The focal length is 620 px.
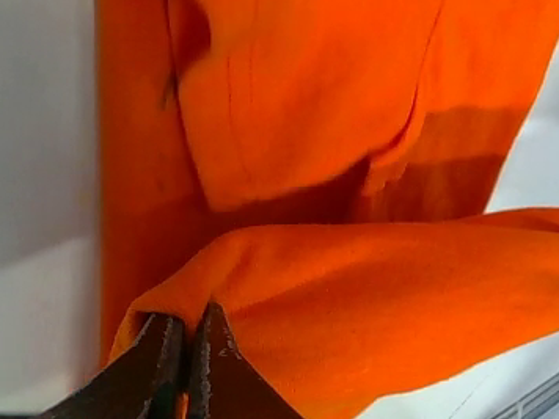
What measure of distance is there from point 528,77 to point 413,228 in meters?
0.11

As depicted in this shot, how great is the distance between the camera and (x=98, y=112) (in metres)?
0.15

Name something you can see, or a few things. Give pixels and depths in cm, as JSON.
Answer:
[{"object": "orange t-shirt", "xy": [349, 49], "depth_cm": 17.8}]

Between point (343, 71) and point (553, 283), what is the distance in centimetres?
10.1

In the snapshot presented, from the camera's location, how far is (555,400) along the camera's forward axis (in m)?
0.73

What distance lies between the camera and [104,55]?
0.455ft

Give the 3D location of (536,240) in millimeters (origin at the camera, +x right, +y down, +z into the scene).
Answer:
(83, 10, 207)

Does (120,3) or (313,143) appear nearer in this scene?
(120,3)

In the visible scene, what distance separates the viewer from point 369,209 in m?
0.22

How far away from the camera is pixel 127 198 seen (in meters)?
0.16

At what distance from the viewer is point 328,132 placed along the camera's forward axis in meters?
0.19

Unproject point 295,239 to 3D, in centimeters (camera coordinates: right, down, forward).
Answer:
(0.4, 0.8, 17.4)

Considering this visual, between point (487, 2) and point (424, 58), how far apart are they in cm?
3.1

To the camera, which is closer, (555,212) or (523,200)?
(555,212)

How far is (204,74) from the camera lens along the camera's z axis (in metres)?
0.15

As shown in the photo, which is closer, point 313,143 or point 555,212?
point 313,143

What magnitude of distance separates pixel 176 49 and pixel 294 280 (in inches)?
2.71

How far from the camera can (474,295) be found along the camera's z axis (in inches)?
7.56
